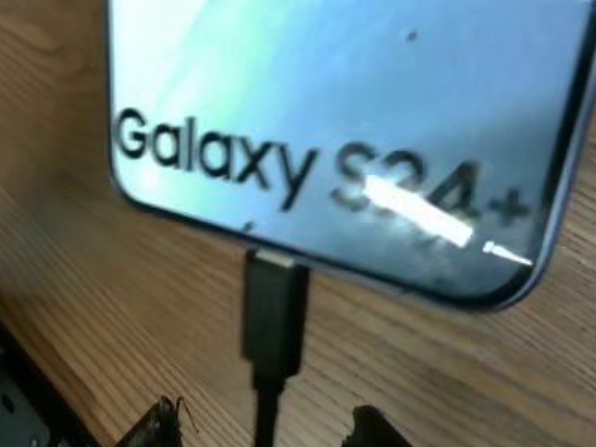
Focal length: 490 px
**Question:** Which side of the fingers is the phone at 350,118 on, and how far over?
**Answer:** right by 0.4 in

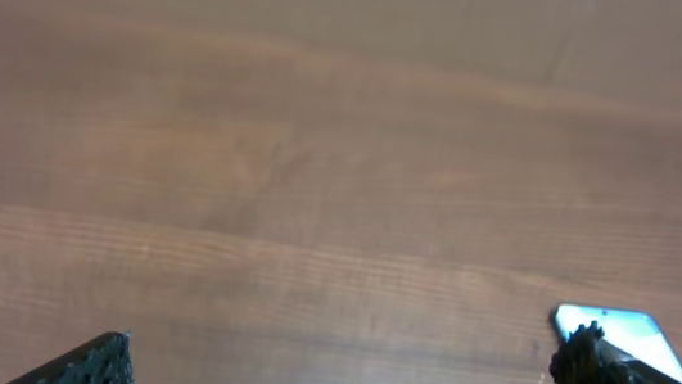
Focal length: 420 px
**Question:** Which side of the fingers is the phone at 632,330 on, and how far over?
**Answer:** right by 8.3 in

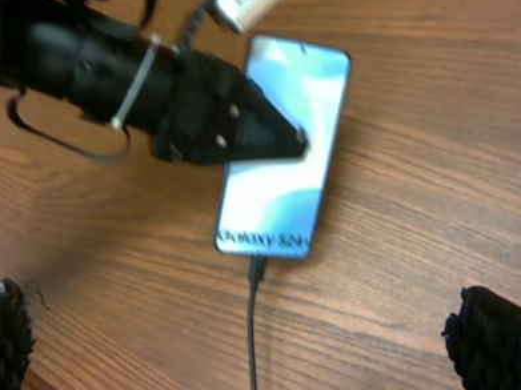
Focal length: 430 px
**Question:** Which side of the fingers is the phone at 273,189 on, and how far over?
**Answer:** right by 0.6 in

